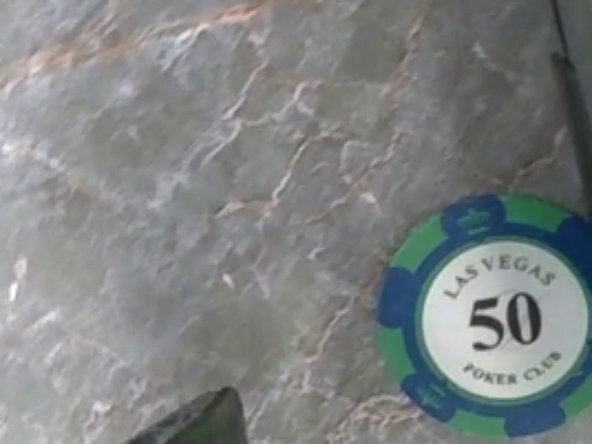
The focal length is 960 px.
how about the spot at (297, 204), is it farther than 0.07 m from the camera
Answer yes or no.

yes

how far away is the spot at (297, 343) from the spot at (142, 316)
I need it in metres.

0.025 m

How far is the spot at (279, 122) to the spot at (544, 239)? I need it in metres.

0.044 m

